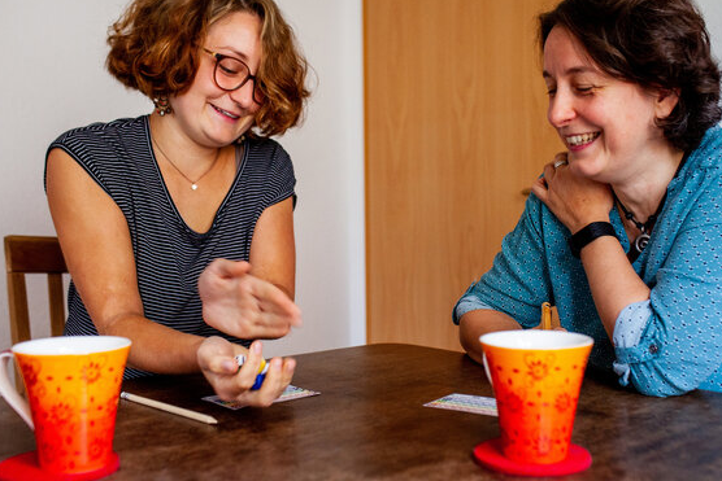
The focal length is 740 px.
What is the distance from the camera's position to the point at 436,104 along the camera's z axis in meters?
3.10

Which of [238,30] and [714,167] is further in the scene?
[238,30]

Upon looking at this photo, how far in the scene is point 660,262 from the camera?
112 centimetres

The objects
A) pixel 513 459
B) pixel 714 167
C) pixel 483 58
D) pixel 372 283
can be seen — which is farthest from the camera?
pixel 372 283

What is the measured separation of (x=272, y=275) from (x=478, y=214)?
1676 millimetres

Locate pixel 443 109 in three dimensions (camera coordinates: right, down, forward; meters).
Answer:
(0.34, -0.54, 3.08)

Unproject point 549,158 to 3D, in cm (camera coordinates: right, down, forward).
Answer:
(69, -30, 269)

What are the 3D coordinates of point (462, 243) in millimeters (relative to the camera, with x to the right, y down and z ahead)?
(413, 10, 3001)

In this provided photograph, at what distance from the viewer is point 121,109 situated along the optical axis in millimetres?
2630

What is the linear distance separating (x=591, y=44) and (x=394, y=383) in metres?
0.59

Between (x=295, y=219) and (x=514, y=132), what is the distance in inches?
40.5

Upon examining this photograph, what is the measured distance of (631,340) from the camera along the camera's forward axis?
975mm

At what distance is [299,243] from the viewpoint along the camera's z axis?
3279 millimetres

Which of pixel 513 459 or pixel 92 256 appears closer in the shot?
pixel 513 459

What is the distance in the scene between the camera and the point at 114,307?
115 cm

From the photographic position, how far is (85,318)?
1.42 m

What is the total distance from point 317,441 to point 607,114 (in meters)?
0.69

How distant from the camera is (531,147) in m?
2.72

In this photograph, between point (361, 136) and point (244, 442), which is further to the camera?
point (361, 136)

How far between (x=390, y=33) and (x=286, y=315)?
259cm

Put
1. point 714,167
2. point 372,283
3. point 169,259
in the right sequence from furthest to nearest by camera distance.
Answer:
point 372,283
point 169,259
point 714,167

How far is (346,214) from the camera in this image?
3.49 m

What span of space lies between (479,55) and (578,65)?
6.02 ft
